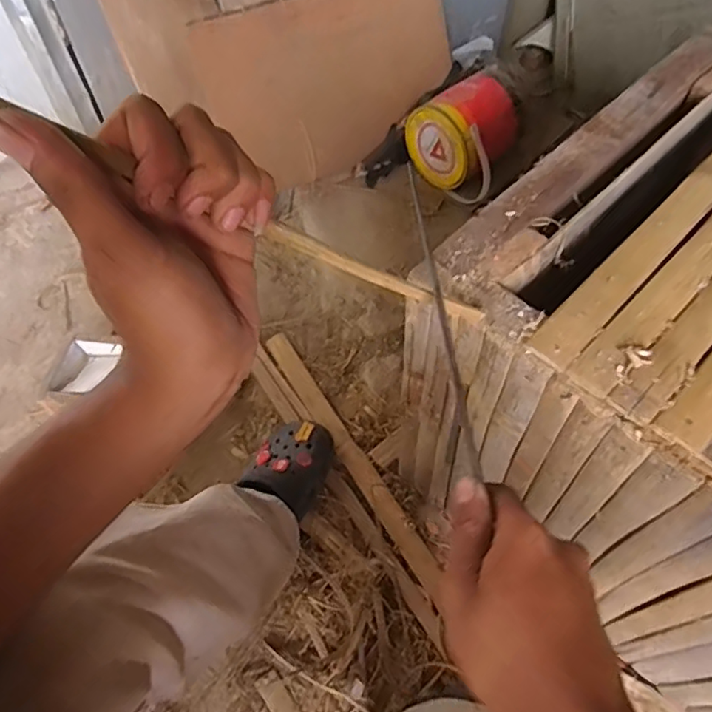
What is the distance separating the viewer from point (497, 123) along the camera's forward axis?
102.9 centimetres

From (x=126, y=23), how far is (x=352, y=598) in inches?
36.95

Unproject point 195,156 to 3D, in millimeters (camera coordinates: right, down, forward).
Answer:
(-63, -78, 225)

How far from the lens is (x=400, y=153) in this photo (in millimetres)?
1100

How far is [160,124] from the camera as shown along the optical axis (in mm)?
218

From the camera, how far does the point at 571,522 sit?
0.516 metres

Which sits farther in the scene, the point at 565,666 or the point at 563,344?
the point at 563,344

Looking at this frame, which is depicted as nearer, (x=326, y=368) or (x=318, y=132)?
(x=326, y=368)

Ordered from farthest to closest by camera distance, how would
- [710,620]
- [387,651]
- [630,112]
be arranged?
[387,651], [630,112], [710,620]

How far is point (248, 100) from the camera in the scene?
3.466 ft

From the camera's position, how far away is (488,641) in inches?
9.84

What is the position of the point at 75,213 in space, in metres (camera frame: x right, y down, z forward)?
(-0.097, -0.049, 0.197)

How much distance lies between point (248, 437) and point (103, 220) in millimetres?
698

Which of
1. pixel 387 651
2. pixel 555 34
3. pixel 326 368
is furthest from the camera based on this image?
pixel 555 34

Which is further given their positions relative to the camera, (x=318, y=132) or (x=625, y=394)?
(x=318, y=132)

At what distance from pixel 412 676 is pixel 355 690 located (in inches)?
2.90

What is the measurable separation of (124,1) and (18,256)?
0.485m

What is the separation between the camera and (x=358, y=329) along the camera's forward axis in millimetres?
948

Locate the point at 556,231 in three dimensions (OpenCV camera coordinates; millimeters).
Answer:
(166, -102, 478)

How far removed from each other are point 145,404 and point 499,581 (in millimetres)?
178

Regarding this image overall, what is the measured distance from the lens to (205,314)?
0.712ft

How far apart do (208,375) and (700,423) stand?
316 mm

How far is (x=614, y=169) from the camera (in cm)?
52.5
